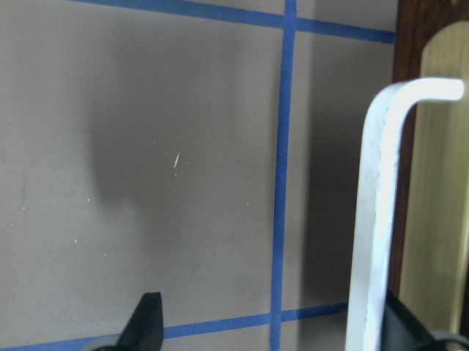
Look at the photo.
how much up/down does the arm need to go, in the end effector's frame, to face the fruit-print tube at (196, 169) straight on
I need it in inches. This image doesn't seem to have a fruit-print tube in it.
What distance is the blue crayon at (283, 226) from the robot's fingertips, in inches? I can't answer that: there isn't a blue crayon in the photo.
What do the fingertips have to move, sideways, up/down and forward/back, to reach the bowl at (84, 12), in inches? I don't see the bowl anywhere in the frame.
Relative to the gripper's current aim, how far over and up or down is the white metal handle at (374, 219), in inches? That's 1.5 inches to the right and 1.8 inches up.
